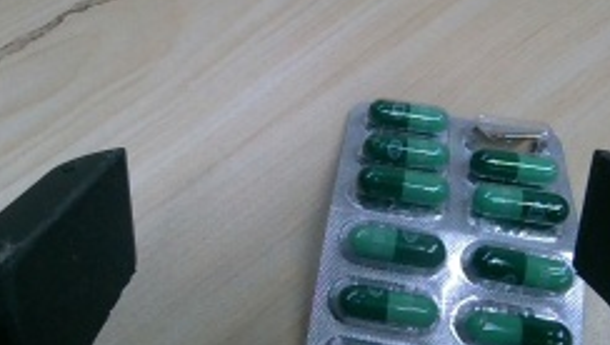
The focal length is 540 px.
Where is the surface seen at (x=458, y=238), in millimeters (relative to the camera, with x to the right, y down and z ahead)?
(36, 15, 129)

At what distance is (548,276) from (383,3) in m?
0.10

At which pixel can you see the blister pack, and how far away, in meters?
[446,263], 0.126 meters

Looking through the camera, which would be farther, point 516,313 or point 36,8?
point 36,8

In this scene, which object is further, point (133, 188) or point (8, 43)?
point (8, 43)

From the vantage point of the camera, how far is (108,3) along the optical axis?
17.4 cm

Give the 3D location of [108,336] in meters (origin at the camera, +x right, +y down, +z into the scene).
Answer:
(-0.046, 0.038, 0.128)

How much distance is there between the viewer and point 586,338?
0.415 feet

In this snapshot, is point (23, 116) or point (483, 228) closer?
point (483, 228)

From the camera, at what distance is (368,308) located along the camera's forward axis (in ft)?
0.40

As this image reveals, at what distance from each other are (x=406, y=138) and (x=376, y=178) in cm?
1.6

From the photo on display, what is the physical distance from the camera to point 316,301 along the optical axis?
0.13 metres

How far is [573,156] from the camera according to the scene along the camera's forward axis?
5.86 inches

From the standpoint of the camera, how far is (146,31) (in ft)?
0.55

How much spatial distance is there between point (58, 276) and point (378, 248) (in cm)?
7.1

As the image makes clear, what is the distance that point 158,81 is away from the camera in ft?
0.53

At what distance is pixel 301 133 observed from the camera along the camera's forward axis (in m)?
0.15
